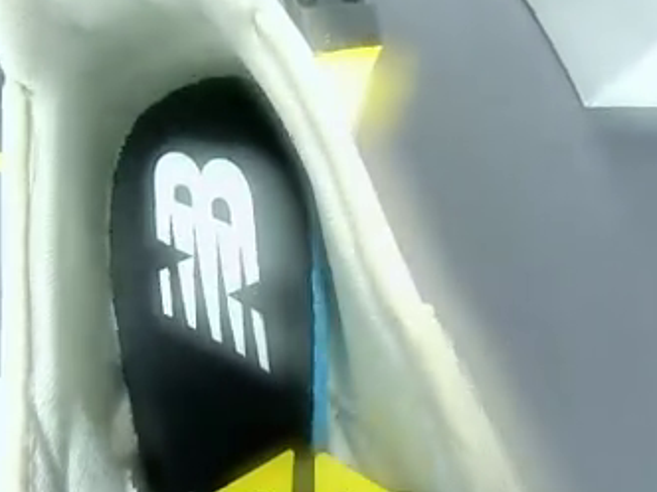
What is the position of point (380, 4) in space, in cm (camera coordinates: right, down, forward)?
(2.6, -11.7, 17.6)

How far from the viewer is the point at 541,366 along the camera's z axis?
15.0cm

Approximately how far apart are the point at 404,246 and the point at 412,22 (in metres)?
0.11

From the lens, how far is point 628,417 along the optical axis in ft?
0.49

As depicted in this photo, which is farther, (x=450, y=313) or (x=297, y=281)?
(x=450, y=313)

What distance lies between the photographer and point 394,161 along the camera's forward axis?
0.16 meters

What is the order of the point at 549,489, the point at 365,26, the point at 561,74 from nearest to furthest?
the point at 365,26, the point at 549,489, the point at 561,74

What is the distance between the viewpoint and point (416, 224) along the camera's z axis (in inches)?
6.18

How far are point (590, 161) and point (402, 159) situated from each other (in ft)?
0.31

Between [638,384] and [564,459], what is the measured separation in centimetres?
5.4

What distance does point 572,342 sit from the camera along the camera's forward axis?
0.15 metres

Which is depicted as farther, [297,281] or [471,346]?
[471,346]

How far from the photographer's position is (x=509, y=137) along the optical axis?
16.7 centimetres

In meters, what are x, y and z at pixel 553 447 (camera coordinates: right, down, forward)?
(0.098, 0.082, 0.144)

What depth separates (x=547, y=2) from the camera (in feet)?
0.56

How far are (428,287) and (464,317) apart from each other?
18 millimetres

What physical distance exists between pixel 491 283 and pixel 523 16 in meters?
0.15

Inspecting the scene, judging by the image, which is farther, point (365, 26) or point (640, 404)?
point (640, 404)

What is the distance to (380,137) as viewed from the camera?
16.3 centimetres

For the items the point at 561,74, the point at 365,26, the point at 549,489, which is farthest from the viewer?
the point at 561,74

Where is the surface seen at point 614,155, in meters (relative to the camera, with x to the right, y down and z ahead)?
(0.142, -0.050, 0.171)

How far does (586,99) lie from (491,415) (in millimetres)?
157

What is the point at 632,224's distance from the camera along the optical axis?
16.5 cm
